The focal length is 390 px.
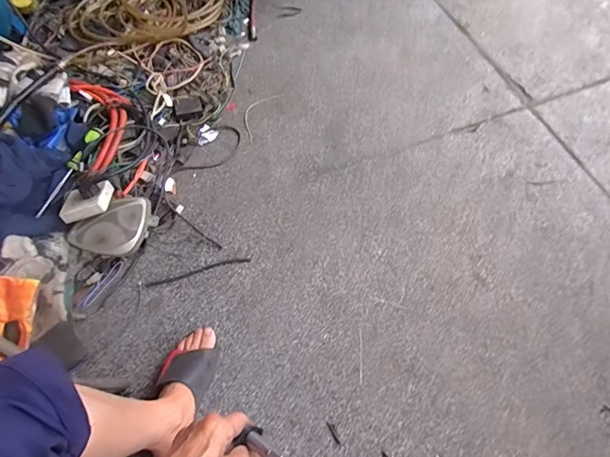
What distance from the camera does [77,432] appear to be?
15.70 inches

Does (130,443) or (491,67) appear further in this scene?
(491,67)

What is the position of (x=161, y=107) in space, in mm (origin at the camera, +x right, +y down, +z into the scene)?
(-360, -305, 983)

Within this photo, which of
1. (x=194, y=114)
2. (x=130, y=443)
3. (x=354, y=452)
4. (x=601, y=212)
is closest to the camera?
(x=130, y=443)

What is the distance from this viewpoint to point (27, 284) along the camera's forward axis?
0.749 metres

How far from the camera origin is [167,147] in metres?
0.955

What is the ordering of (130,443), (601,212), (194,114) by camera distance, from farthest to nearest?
(194,114), (601,212), (130,443)

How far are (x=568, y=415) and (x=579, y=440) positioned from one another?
0.039 m

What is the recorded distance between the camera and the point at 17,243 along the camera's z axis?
77.7 centimetres

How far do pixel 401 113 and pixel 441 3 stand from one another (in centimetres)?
45.4

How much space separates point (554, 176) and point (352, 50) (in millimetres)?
625

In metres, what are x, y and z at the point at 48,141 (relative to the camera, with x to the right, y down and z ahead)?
(-0.562, -0.190, 0.858)

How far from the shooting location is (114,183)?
0.850 metres

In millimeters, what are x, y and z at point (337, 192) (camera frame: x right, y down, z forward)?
(76, -84, 905)

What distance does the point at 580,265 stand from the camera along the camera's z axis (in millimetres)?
797

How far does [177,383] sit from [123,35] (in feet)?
3.136

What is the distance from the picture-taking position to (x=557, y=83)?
1.014m

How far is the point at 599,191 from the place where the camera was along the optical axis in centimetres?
86.0

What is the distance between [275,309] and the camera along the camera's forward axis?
0.795 m

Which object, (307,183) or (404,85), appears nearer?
(307,183)

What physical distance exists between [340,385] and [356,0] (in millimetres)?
1109

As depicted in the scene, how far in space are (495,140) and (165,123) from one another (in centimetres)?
80.9
